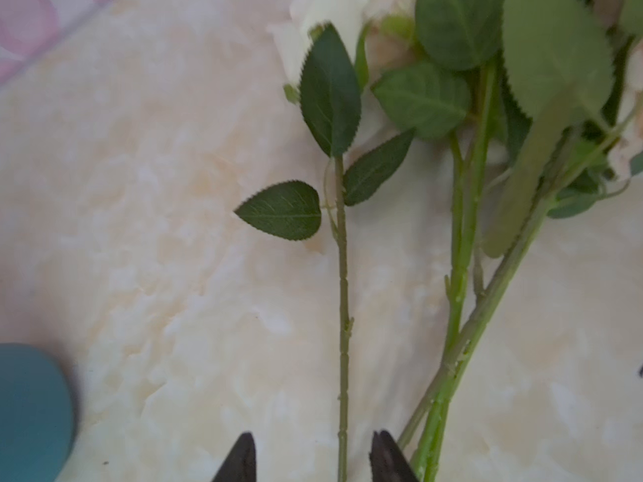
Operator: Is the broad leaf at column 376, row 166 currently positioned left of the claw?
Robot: nope
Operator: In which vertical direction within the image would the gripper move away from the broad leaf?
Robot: down
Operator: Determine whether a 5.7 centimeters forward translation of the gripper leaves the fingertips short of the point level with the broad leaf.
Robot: yep
